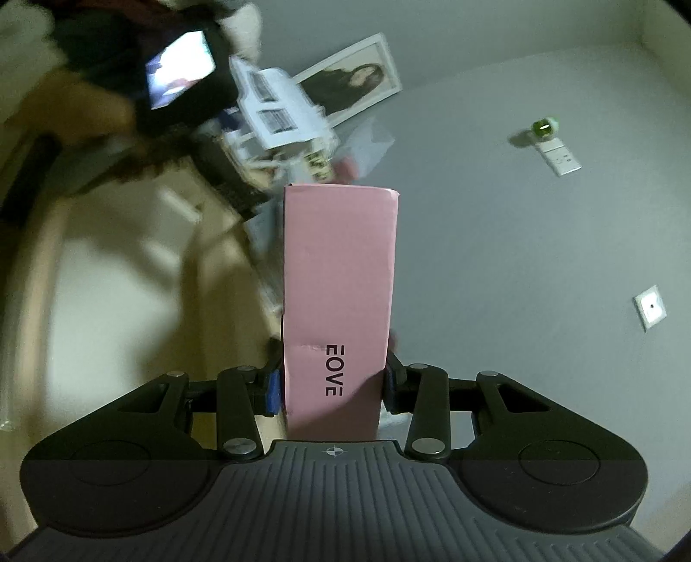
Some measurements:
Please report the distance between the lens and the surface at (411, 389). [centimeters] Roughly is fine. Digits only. 10
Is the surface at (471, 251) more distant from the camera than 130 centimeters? no
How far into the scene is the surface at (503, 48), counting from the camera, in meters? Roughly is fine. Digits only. 0.81
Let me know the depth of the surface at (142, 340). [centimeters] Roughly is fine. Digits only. 35
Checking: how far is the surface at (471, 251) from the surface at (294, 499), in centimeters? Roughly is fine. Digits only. 72
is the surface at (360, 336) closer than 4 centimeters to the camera no
